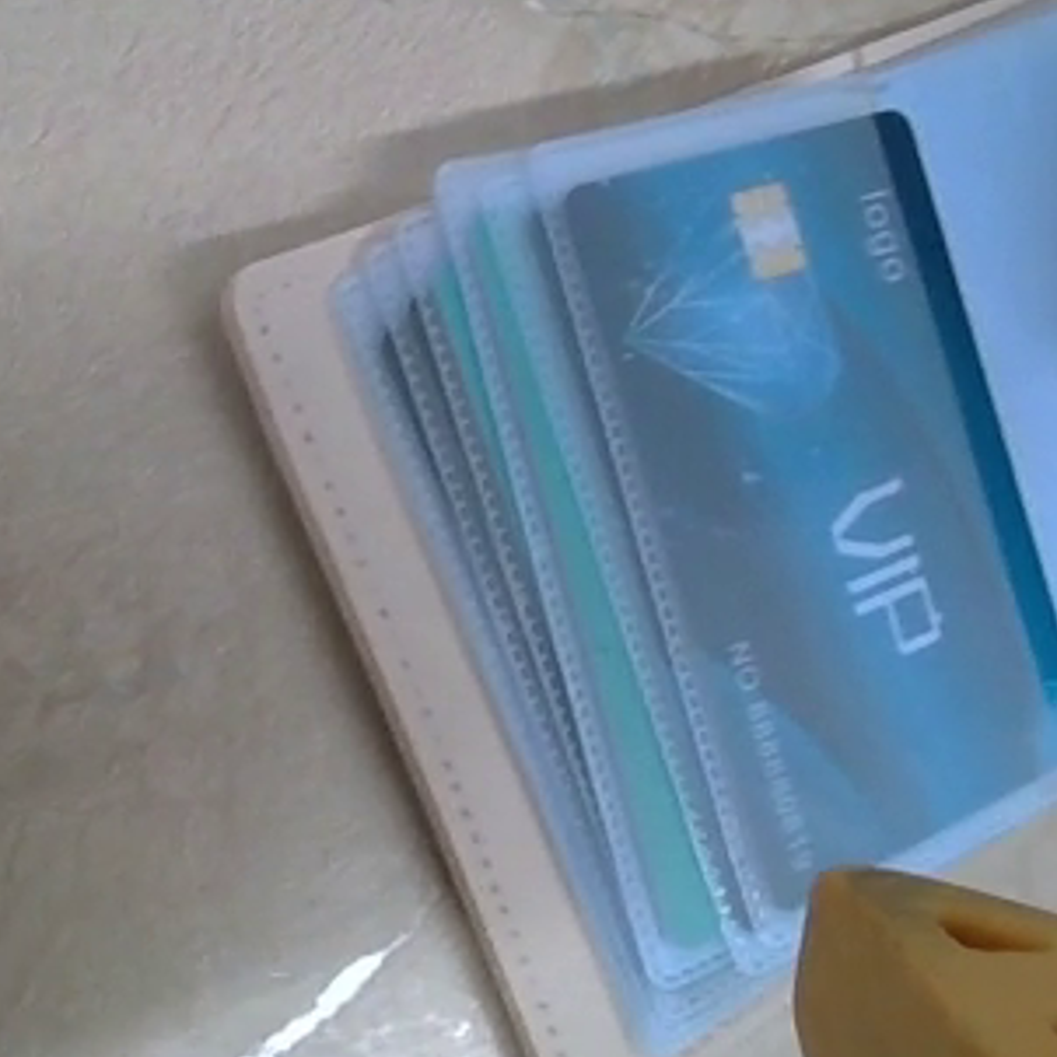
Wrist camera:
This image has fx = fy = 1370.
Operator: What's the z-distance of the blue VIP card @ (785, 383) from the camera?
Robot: 16.5 cm.
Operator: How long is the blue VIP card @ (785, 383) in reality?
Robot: 8.8 cm.
